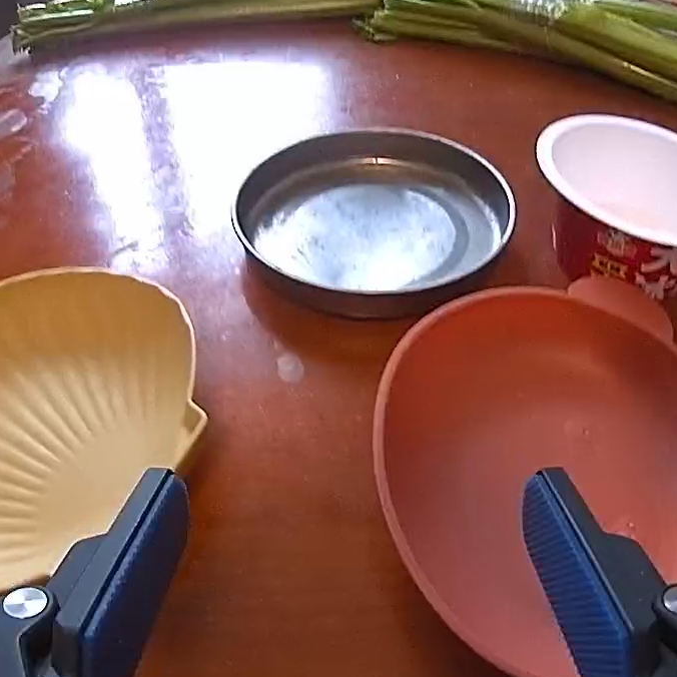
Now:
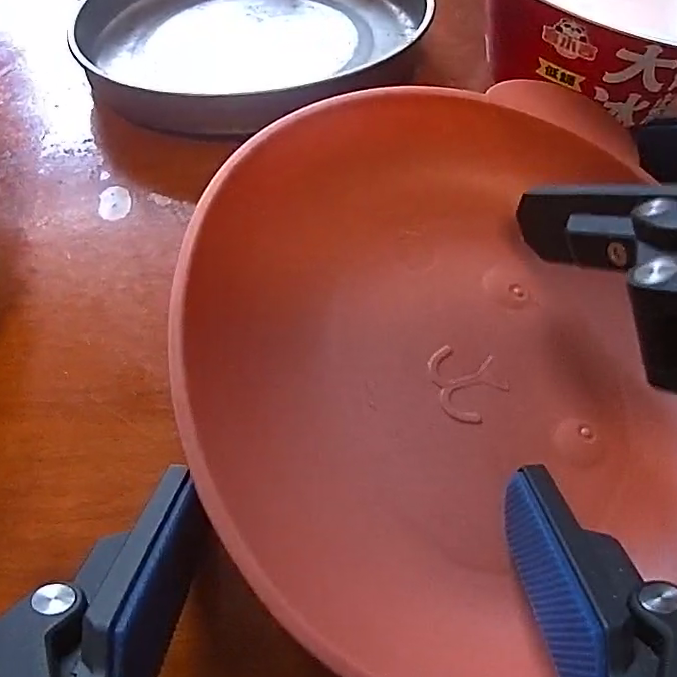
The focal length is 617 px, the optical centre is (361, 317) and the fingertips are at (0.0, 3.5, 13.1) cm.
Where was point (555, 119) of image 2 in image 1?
[616, 310]
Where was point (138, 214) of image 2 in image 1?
[311, 379]
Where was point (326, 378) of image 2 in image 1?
[465, 497]
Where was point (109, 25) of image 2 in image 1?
[256, 206]
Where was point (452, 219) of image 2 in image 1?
[547, 384]
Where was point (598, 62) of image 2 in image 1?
[637, 257]
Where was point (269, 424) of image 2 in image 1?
[437, 527]
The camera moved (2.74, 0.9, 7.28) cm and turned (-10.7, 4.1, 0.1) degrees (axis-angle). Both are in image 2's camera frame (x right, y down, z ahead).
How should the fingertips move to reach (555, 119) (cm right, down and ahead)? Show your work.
Match in image 1: (616, 310)
Lens distortion: too large to triangulate
Depth ≈ 16.2 cm
Right of the camera ≈ 5.5 cm
Down from the camera ≈ -5.6 cm
Offset = (right, down, depth) - fingertips = (5.5, -5.6, 16.2) - (0.0, 3.5, 13.1) = (5.5, -9.1, 3.1) cm
Between the fingers? no
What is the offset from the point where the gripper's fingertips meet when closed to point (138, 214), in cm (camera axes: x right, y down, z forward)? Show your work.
Match in image 1: (311, 379)
Lens distortion: too large to triangulate
Depth ≈ 16.9 cm
Right of the camera ≈ -6.5 cm
Down from the camera ≈ -3.0 cm
Offset = (right, down, depth) - fingertips = (-6.5, -3.0, 16.9) - (0.0, 3.5, 13.1) = (-6.5, -6.5, 3.8) cm
Between the fingers? no
